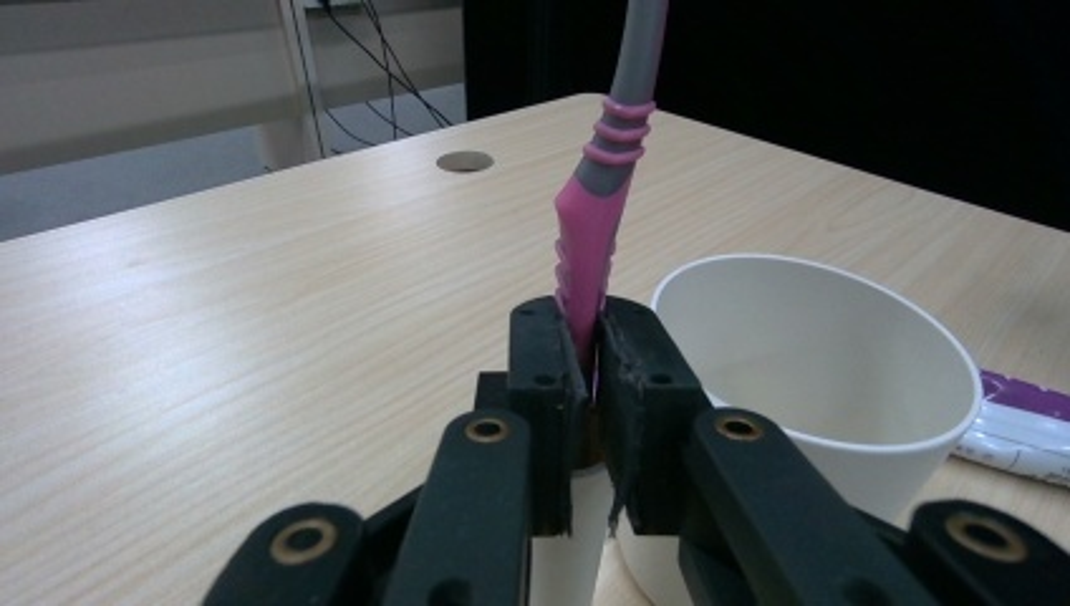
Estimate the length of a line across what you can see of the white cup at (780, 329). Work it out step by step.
True size ≈ 7.4 cm
Edge pixels: (690, 264), (948, 451)
Size in pixels = √((948 − 690)² + (451 − 264)²) = 319 px
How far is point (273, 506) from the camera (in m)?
0.200
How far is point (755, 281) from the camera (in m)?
0.165
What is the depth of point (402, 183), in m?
0.435
